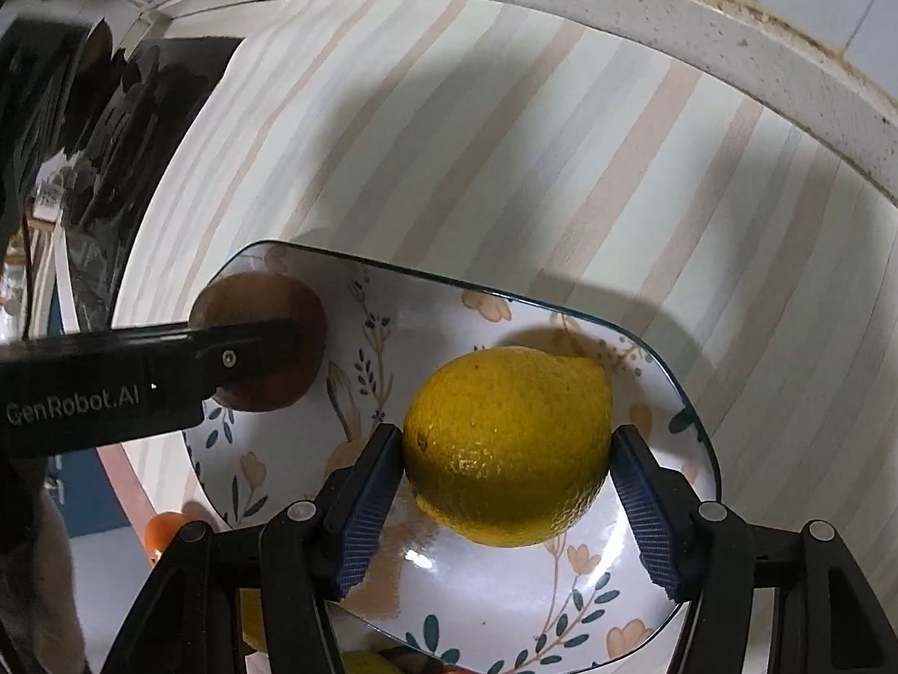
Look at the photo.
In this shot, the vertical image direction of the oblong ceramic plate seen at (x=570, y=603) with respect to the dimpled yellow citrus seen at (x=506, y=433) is down.
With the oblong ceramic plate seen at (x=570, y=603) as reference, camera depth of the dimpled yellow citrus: closer.
